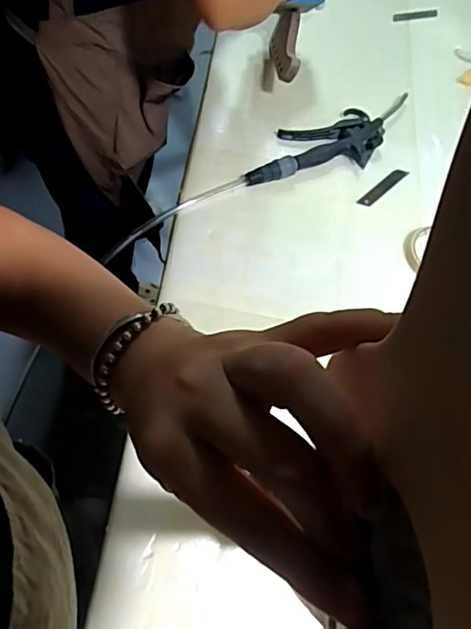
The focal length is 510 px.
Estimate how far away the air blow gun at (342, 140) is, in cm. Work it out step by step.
Edges: (246, 184), (407, 94)
True span ≈ 26.2 cm
Span in the image = √((407 − 246)² + (184 − 94)²) = 184 px
Depth = focal length × true span / span in the image = 510 × 26.2 / 184 = 72.6 cm
